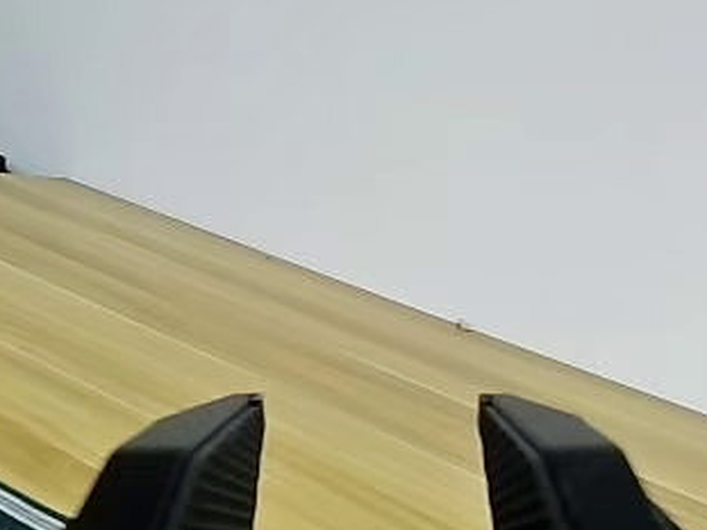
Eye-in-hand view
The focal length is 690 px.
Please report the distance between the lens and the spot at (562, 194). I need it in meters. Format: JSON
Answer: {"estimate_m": 0.714}
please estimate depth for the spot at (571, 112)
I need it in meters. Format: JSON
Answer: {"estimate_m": 0.701}
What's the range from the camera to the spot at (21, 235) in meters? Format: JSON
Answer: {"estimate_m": 0.732}
